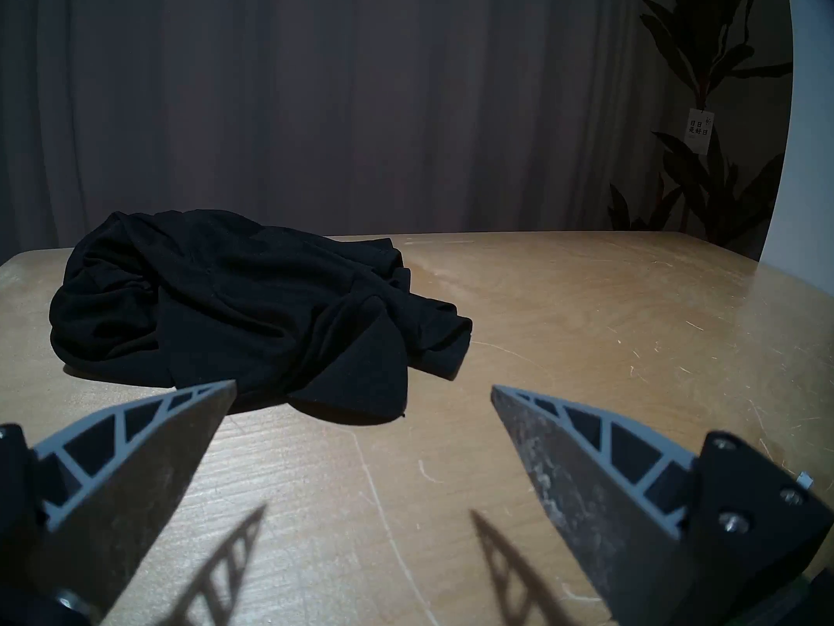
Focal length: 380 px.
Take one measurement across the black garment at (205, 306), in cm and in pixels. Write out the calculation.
Physical size: about 27.7 cm
Edge pixels: (62, 282), (467, 351)
Apparent size = sqrt((467 - 62)^2 + (351 - 282)^2) = 411 px
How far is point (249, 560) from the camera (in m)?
0.13
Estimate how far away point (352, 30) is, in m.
0.91
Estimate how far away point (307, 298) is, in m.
0.23
